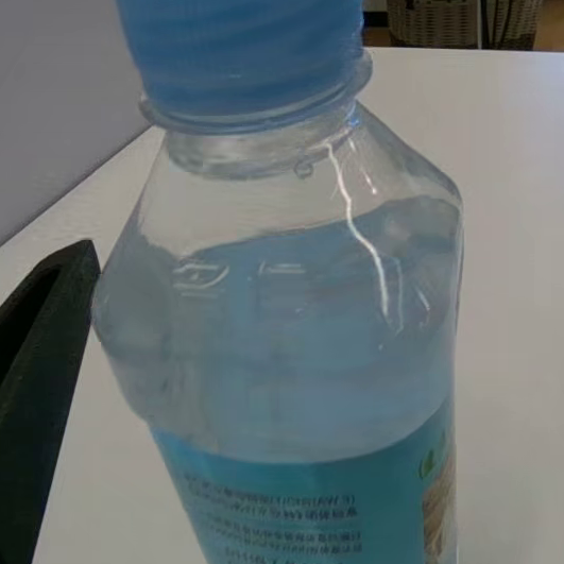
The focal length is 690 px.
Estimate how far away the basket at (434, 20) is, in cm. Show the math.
Real size: about 24.3 cm
Edges: (386, 2), (475, 5)
Size in pixels = sqrt((475 - 386)^2 + (5 - 2)^2) = 89 px
Distance from the camera = focal length * real size / size in pixels = 690 * 24.3 / 89 = 188.4 cm
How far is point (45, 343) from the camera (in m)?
0.095
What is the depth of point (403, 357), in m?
0.100
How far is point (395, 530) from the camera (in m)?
0.120
